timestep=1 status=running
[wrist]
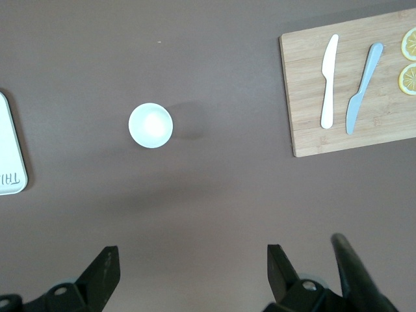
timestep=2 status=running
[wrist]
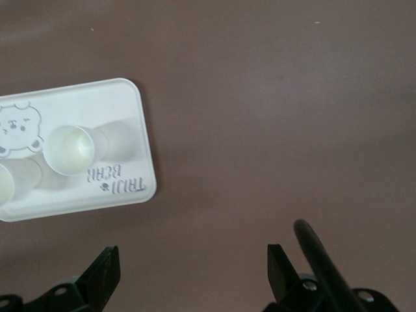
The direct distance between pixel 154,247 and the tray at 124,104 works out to 27.0 centimetres.
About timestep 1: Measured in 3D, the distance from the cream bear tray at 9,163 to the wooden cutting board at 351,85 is 71.2 centimetres.
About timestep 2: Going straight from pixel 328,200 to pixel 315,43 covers 28.3 centimetres.
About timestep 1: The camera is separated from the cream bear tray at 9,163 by 52.7 centimetres.
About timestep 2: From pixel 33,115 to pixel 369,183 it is 62.0 centimetres.
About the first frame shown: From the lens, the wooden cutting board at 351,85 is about 47.9 centimetres away.
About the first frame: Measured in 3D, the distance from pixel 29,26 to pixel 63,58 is 8.2 centimetres.
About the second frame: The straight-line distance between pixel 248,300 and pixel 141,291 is 21.5 centimetres.
